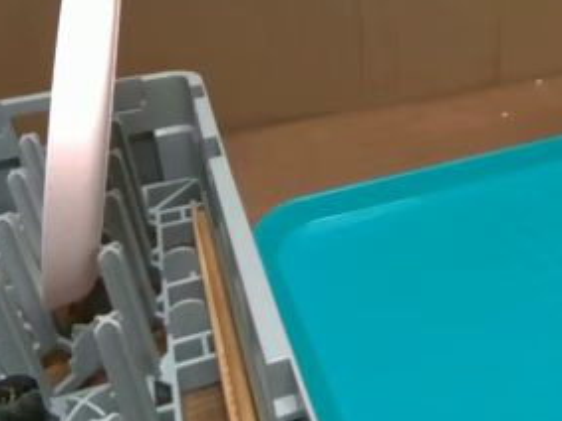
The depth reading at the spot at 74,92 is 26.2 cm.
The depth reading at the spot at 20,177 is 38.0 cm.
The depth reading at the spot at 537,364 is 32.1 cm.
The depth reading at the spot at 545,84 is 62.8 cm.
